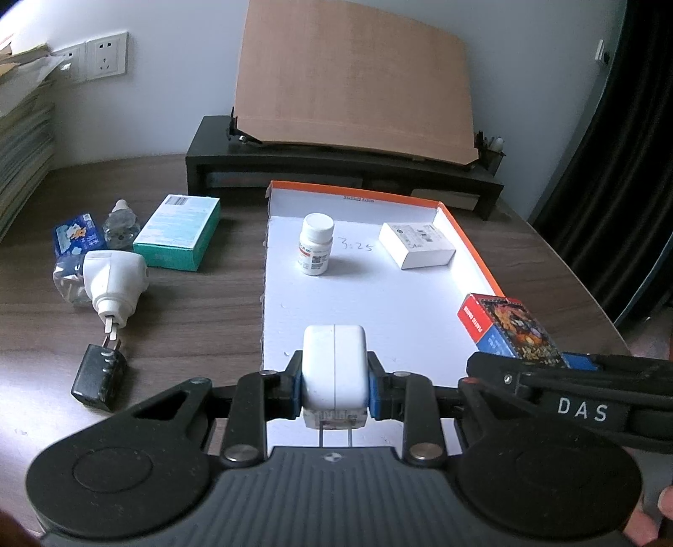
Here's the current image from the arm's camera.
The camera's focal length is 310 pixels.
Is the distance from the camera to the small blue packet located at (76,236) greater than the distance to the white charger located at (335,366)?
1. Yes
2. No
1. Yes
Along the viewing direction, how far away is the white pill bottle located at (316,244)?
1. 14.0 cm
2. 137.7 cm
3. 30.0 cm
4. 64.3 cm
3. 30.0 cm
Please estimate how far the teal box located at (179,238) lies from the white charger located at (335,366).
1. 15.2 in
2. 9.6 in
2. 9.6 in
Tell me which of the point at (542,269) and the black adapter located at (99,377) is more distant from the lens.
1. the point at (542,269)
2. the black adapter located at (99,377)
1. the point at (542,269)
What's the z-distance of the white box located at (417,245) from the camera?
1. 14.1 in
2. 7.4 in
1. 14.1 in
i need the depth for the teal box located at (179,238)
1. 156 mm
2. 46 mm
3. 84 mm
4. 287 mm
4. 287 mm
